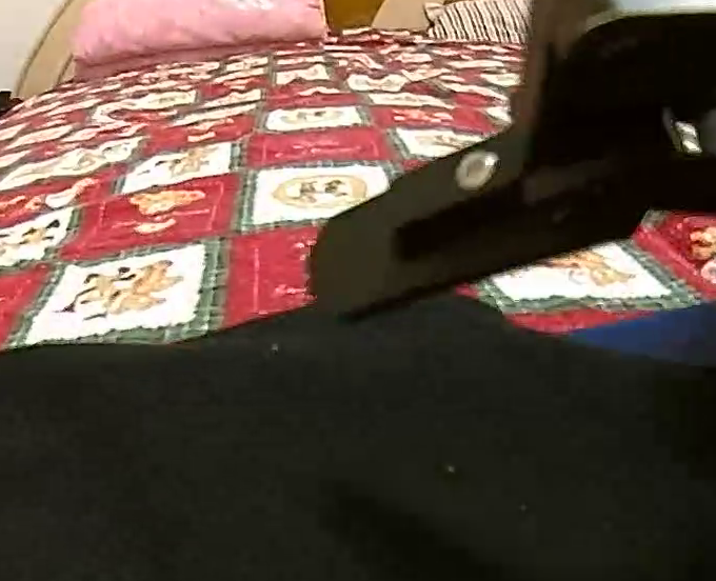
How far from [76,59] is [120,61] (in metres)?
0.106

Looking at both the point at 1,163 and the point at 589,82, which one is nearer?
the point at 589,82

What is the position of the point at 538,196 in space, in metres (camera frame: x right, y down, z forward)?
(0.022, -0.013, 0.080)

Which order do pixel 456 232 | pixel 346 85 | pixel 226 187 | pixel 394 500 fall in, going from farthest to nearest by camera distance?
pixel 346 85
pixel 226 187
pixel 394 500
pixel 456 232

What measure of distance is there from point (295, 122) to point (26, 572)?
433 millimetres

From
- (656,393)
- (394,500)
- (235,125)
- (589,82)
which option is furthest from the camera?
(235,125)

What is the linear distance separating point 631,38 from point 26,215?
1.347 ft

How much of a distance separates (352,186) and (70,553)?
0.874 feet

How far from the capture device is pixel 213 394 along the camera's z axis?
15.2 centimetres

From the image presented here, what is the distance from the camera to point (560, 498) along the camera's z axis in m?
0.122

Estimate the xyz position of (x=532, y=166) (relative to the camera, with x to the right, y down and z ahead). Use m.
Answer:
(0.021, -0.016, 0.079)

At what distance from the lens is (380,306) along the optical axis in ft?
0.321

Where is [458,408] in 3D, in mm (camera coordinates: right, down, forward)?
(23, 27, 144)

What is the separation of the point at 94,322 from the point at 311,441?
0.137 m

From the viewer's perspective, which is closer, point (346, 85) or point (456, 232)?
point (456, 232)

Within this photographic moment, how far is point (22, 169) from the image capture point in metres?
0.528

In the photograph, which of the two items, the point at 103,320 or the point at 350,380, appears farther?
the point at 103,320

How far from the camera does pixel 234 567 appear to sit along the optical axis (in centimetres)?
11.2

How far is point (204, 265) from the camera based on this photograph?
0.274 meters

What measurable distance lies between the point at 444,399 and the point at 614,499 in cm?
4.5

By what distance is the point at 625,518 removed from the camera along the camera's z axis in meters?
0.117

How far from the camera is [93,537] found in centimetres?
11.9

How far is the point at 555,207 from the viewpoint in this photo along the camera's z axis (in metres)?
0.081
